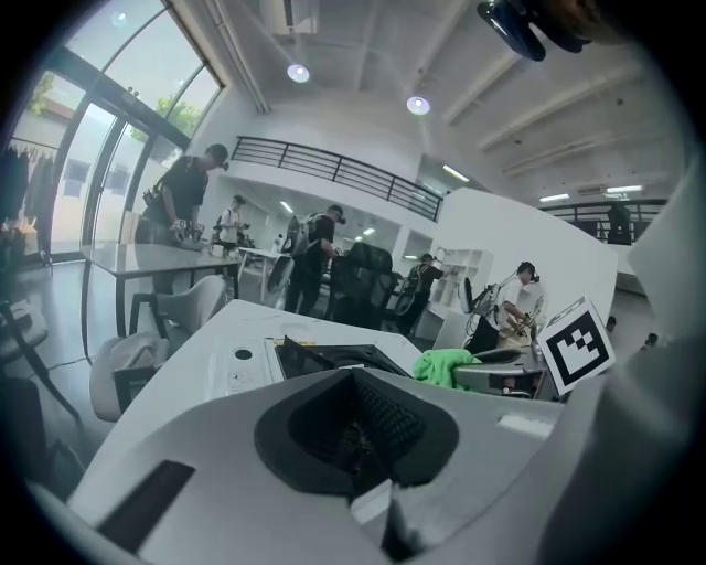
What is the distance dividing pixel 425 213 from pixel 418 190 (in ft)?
2.195

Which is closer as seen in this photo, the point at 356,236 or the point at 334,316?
the point at 334,316

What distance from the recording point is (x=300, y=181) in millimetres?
3629

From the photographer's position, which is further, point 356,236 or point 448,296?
point 356,236

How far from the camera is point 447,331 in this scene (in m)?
2.307

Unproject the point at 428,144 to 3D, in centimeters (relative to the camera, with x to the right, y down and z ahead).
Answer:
(221.8, -407.9, 373.5)

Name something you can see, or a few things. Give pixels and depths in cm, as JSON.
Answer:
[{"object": "stove", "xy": [297, 359], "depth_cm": 22.8}, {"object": "cloth", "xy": [448, 365], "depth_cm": 20.5}]

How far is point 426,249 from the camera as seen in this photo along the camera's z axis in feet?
14.181

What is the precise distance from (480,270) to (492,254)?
415mm

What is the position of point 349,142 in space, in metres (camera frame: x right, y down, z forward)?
(-0.075, -3.732, 3.615)

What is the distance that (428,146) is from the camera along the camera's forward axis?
375.2cm

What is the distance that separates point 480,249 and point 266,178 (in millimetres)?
4910

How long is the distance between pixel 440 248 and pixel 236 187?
592.4cm

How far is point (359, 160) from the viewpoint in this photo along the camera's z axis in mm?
3733

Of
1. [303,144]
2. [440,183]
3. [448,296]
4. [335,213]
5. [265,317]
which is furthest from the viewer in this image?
[440,183]

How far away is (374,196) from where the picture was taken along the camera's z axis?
3.908 metres

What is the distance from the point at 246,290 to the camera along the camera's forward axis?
8.835 ft

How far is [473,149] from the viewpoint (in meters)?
3.789
